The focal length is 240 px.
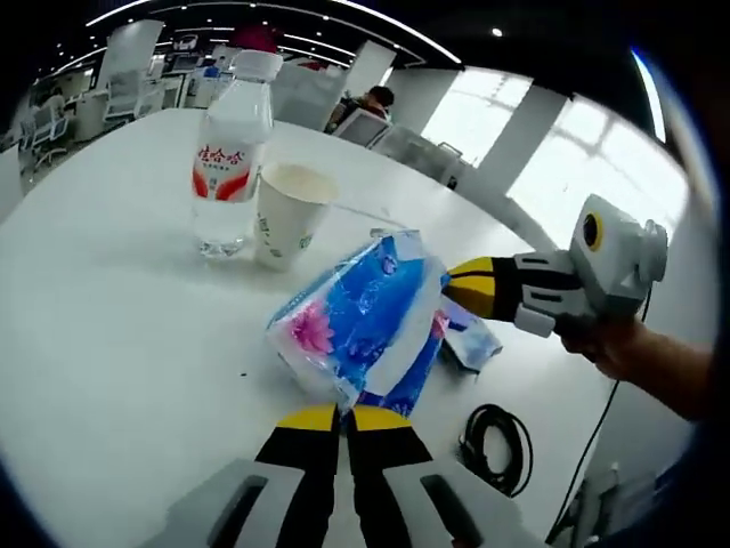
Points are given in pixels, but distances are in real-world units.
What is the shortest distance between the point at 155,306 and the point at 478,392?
31.2cm

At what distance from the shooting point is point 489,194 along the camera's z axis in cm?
235.5

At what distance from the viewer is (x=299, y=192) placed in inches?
8.30

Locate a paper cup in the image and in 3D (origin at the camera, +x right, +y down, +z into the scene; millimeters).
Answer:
(291, 215), at (-50, -59, 182)

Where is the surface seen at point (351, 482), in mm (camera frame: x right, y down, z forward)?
(-2, 128, 124)

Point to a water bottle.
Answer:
(232, 160)

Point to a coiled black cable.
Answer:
[497, 434]

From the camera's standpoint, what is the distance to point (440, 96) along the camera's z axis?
2.921 metres

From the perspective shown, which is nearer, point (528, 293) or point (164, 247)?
point (528, 293)

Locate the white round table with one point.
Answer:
(114, 331)

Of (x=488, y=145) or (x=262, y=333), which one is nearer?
(x=262, y=333)

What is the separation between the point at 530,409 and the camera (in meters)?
0.226

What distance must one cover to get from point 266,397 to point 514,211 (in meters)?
2.789

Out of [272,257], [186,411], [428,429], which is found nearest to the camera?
[186,411]

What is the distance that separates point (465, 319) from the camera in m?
0.275

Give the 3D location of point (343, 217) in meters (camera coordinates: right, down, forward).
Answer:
(-0.015, -0.102, 0.330)

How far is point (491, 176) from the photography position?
233.0 cm

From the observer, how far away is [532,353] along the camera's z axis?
1.006ft

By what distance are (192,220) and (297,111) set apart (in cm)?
87.5

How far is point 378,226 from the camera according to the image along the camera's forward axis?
1.152 ft

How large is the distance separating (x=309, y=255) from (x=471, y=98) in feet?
12.848
